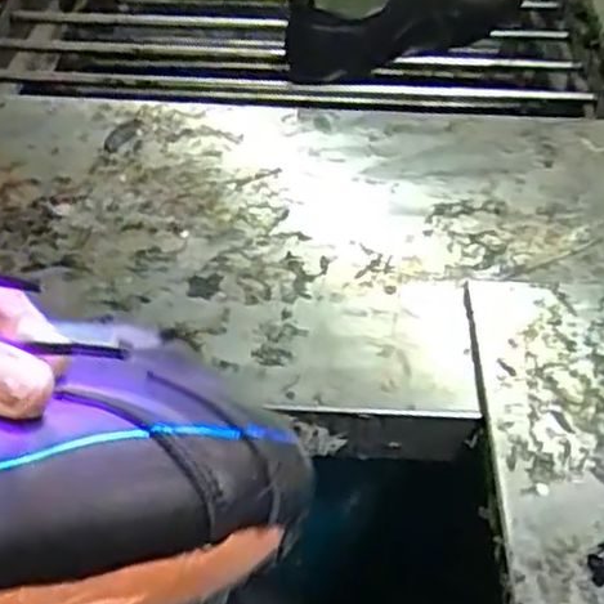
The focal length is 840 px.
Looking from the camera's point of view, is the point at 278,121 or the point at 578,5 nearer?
the point at 278,121

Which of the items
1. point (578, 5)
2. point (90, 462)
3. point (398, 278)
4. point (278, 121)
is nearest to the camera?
point (90, 462)

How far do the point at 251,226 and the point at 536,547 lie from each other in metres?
0.267

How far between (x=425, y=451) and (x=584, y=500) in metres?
0.089

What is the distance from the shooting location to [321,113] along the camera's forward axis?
64.6cm

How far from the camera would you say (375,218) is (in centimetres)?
54.7

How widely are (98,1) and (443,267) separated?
23.82 inches

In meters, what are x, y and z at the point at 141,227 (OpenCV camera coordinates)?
(-0.104, -0.048, 0.541)

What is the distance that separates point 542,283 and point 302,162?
0.650 ft

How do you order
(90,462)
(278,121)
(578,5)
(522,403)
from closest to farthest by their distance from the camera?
(90,462) < (522,403) < (278,121) < (578,5)

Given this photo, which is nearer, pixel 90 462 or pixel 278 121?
pixel 90 462

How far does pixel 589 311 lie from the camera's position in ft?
1.574

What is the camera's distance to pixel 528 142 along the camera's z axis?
624 mm

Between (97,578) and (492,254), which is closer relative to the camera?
(97,578)

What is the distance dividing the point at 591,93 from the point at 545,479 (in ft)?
1.564

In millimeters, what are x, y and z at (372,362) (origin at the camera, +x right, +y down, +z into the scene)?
(39, 33, 462)

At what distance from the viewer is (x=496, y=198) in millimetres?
568

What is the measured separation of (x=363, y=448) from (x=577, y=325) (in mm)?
139

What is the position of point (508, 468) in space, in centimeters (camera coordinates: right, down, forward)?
(9.9, 8.0, 40.8)

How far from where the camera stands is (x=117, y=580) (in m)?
0.201

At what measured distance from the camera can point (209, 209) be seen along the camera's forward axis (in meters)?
0.554

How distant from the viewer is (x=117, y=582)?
0.663 ft

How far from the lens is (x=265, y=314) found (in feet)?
1.596
